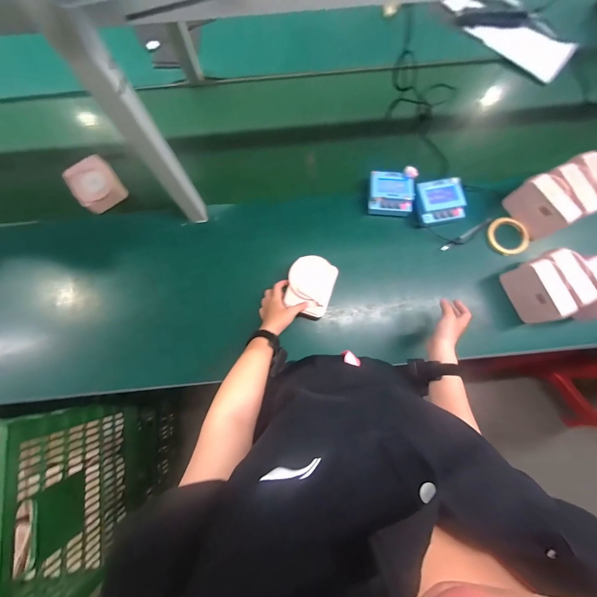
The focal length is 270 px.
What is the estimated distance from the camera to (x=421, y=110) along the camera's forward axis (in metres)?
0.745

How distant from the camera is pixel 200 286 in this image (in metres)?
0.929

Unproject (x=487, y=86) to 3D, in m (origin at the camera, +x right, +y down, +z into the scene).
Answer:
(0.631, -0.708, 0.912)

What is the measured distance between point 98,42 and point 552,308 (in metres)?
0.868

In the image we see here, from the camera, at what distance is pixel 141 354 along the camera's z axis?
82.5 cm

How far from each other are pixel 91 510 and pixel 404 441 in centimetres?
95.4

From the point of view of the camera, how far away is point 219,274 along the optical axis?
943 mm

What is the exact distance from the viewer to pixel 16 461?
0.566 metres

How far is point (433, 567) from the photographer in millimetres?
163

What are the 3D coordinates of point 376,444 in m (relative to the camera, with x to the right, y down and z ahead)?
(0.069, 0.129, 0.241)

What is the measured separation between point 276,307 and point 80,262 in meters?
0.577

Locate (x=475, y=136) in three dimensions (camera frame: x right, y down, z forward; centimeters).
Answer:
(67.6, -61.7, 104.2)

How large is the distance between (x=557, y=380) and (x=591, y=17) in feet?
4.193

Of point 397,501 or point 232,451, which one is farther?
point 232,451

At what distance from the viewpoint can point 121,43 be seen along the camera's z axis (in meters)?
0.777

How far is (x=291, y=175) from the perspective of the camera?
85.3 centimetres

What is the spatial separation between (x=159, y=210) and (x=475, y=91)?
1131 mm

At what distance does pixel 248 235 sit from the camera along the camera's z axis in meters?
0.931

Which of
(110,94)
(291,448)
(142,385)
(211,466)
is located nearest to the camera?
(291,448)

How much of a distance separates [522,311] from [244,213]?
2.700 ft

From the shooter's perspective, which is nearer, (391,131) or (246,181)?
(391,131)

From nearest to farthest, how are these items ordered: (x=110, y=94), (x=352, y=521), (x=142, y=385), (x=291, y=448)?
(x=352, y=521) < (x=291, y=448) < (x=110, y=94) < (x=142, y=385)
